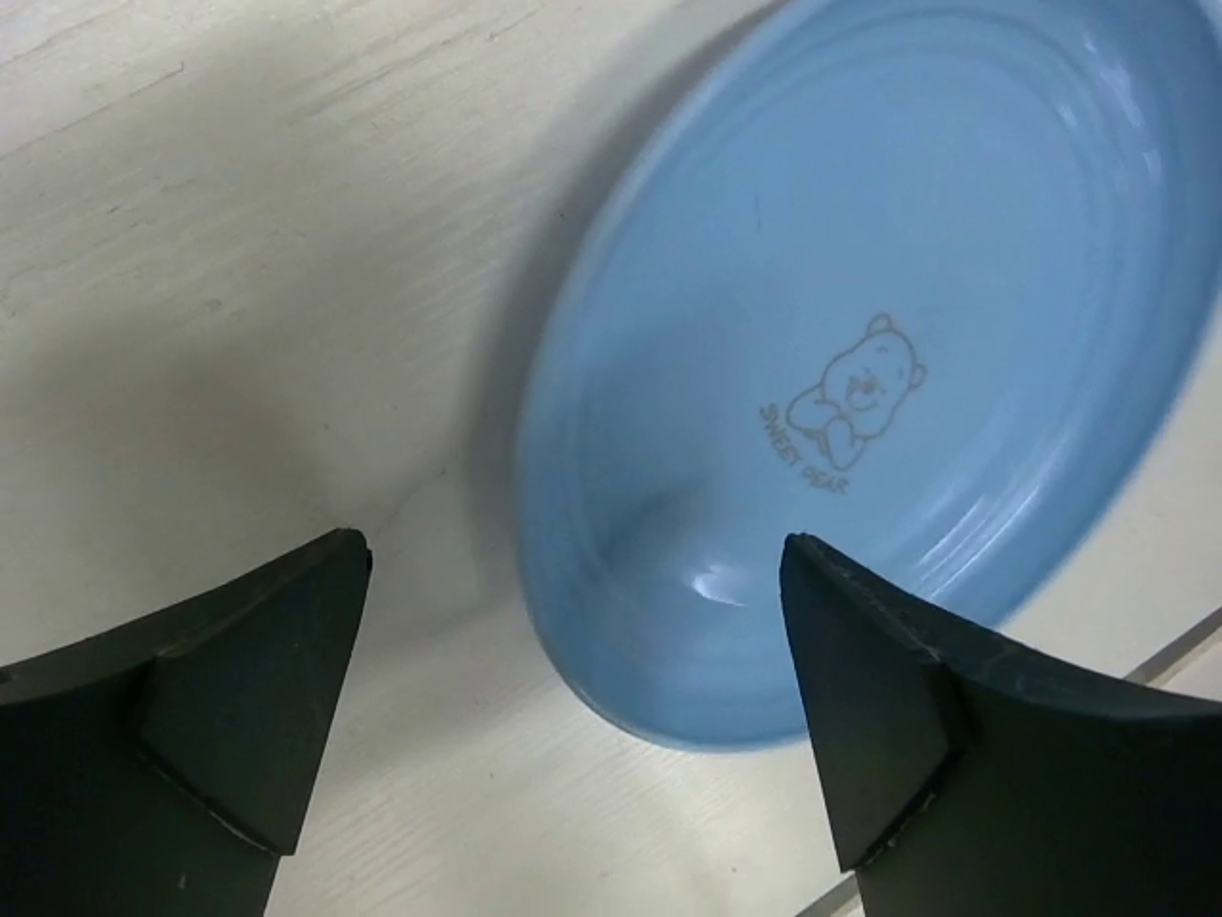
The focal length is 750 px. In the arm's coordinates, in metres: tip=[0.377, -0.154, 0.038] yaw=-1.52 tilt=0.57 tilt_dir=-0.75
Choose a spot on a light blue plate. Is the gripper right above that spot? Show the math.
Light blue plate: at (898, 363)
Where the gripper would land: (539, 508)
Gap right in the picture ~ 0.104 m
Gap up in the picture ~ 0.015 m
Picture right, in the arm's axes = (cos(yaw), sin(yaw)) = (cos(-1.52), sin(-1.52)) = (0.051, -0.999)
Picture up, in the arm's axes = (-sin(yaw), cos(yaw)) = (0.999, 0.051)
Move = gap right * picture right + gap up * picture up = 0.104 * (0.051, -0.999) + 0.015 * (0.999, 0.051) = (0.020, -0.103) m
New position = tip + move = (0.377, -0.154) + (0.020, -0.103) = (0.397, -0.257) m
Length of the move = sqrt(0.020**2 + (-0.103)**2) = 0.105 m
Lined up (within 0.02 m)? 0.105 >= 0.02, so no
